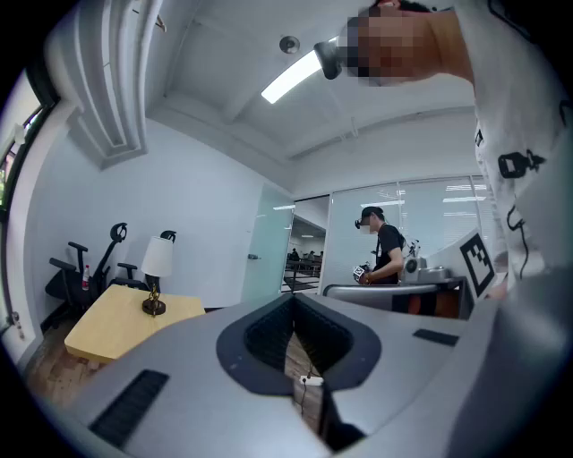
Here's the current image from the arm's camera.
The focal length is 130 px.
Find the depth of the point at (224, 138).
76.9 inches
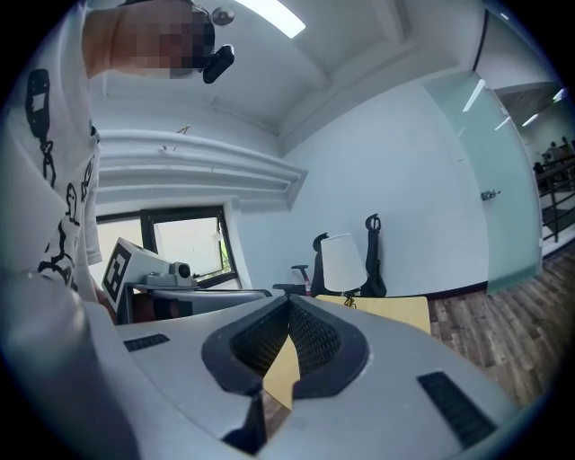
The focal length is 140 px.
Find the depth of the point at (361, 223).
58.8 inches
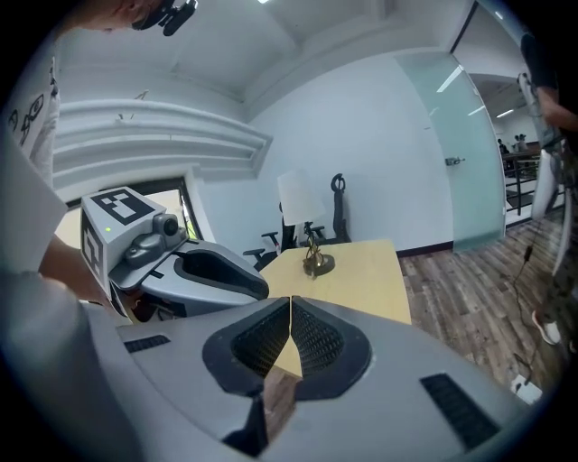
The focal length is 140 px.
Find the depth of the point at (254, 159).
76.8 inches
